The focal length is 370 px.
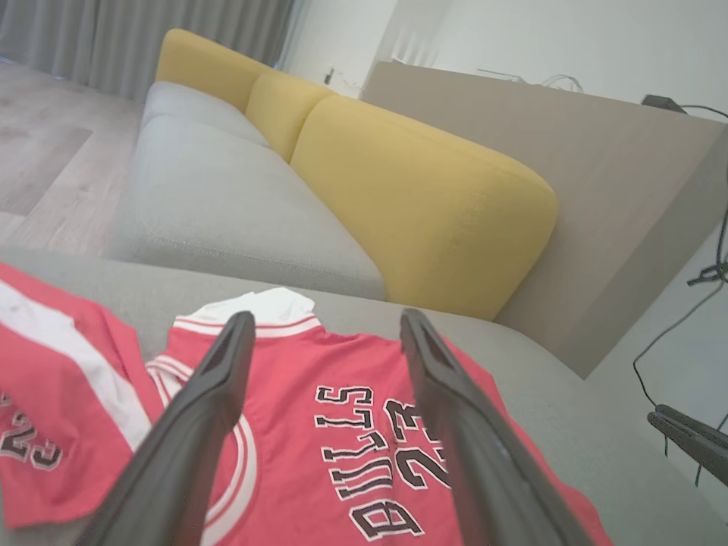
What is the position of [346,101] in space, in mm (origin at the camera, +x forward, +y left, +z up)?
(1381, 69, 653)

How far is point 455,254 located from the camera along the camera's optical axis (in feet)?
2.741

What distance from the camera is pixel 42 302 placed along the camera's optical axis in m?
0.281

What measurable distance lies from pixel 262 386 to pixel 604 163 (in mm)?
895

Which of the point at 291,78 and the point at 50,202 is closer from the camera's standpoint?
the point at 50,202

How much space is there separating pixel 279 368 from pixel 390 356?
0.147m

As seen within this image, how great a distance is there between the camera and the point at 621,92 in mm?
1127

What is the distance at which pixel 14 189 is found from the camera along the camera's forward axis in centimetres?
104.8

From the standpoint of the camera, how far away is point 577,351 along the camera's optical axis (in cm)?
90.9

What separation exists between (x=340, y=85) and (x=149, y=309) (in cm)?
195.6

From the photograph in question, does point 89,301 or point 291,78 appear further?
point 291,78

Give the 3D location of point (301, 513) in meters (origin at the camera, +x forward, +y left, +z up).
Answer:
(0.267, 0.046, -0.175)

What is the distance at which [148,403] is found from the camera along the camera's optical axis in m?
0.260

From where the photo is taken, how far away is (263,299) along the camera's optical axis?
43.4 cm

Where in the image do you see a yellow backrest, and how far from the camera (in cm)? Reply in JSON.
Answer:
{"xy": [430, 197], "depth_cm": 86.1}

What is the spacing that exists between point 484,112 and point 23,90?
250.0 cm

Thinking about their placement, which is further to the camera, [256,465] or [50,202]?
[50,202]

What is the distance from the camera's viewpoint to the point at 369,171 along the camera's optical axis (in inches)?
42.18
